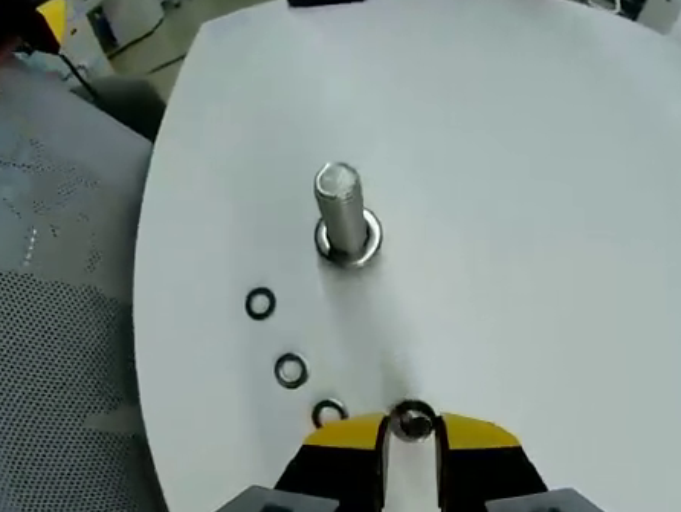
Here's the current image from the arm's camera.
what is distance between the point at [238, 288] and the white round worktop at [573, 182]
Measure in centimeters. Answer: 24.1 centimeters
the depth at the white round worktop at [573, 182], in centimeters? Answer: 18.8 centimeters
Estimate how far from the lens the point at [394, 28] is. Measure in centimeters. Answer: 29.0 centimeters
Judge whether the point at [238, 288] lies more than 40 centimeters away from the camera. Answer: no
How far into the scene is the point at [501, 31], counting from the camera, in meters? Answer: 0.281 meters
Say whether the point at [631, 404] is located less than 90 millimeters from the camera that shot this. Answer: no
